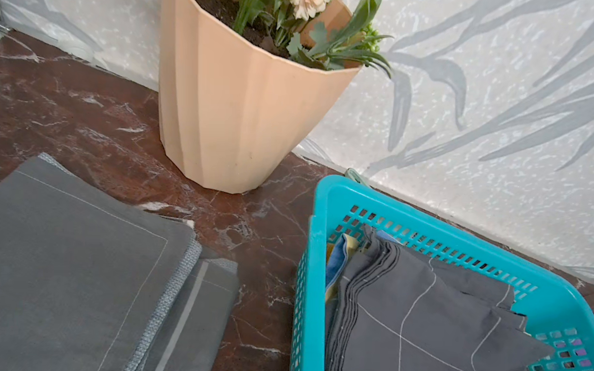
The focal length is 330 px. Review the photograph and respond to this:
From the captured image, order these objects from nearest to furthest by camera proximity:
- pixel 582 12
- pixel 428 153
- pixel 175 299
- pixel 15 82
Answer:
pixel 175 299 < pixel 15 82 < pixel 582 12 < pixel 428 153

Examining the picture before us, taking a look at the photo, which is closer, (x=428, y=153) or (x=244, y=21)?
(x=244, y=21)

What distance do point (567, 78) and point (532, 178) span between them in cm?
16.2

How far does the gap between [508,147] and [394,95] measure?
0.196 m

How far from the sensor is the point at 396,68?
1.558ft

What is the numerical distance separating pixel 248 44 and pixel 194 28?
4.6 centimetres

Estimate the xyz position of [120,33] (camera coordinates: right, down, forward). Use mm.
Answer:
(-237, -191, 424)

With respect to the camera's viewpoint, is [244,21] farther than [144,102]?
No

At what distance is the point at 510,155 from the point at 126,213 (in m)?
0.555

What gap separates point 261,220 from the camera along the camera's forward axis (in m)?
0.396

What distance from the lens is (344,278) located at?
314mm

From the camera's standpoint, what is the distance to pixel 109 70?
16.93 inches

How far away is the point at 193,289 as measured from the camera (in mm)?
288

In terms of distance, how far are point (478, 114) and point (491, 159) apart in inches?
3.45

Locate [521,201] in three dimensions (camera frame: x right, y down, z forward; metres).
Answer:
(0.371, 0.032, 0.631)

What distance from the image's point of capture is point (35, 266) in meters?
0.228

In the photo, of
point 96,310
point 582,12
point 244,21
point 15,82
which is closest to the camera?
point 96,310

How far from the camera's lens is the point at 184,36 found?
0.259m

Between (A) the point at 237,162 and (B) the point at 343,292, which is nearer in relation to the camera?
(B) the point at 343,292

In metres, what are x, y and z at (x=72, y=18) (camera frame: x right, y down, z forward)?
(-0.298, -0.208, 0.409)

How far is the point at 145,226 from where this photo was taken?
0.291 metres

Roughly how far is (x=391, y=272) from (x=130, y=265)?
0.245 meters

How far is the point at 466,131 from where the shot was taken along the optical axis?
53.9 centimetres
